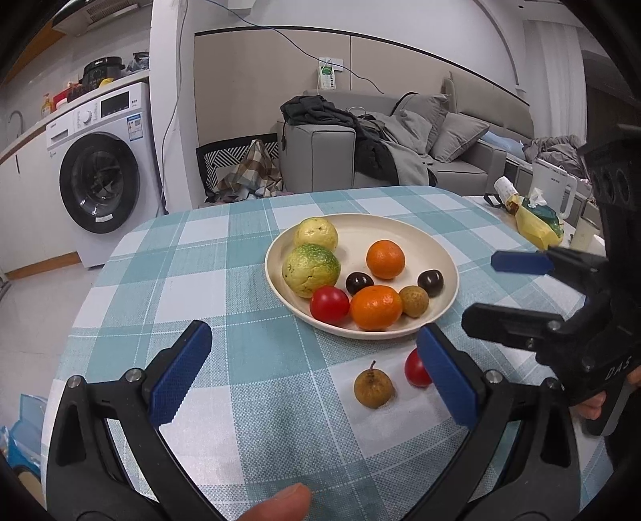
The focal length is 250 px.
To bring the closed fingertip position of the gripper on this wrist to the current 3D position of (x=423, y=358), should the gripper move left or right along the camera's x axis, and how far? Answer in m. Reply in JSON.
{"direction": "right", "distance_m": 0.050}

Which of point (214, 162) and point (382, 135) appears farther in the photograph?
point (214, 162)

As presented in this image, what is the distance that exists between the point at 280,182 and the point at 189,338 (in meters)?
1.429

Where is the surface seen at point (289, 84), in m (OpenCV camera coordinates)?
(-0.152, -1.075, 1.317)

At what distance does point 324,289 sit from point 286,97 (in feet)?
5.136

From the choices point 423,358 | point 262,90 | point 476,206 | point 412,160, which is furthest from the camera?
point 262,90

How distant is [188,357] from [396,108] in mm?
1790

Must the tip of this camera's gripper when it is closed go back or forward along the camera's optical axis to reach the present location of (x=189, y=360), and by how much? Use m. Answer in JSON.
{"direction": "back", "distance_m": 0.047}

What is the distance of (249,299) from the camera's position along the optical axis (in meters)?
0.229

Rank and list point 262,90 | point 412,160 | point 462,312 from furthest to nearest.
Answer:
point 262,90
point 412,160
point 462,312

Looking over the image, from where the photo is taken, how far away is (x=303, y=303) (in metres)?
0.217

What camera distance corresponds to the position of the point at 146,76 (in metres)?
0.653

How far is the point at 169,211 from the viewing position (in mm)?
1013

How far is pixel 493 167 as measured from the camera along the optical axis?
1.224m

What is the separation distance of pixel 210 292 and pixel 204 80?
1.525 metres

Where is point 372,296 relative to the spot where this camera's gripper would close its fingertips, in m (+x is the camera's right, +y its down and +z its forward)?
(0.044, -0.002, 0.048)

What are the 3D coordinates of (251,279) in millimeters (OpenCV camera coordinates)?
(-65, 29, 254)

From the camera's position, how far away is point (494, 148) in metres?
1.166

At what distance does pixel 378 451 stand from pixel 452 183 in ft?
4.426

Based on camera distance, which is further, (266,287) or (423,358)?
(266,287)

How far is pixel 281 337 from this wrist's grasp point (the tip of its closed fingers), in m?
0.076

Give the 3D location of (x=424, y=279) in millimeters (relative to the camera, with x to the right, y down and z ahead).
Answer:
(105, 25, 217)

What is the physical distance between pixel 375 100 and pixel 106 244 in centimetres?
185.8

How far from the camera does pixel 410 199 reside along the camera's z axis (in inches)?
17.60

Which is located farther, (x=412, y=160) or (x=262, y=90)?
(x=262, y=90)

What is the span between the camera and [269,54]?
1.162 m

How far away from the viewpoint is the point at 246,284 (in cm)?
24.8
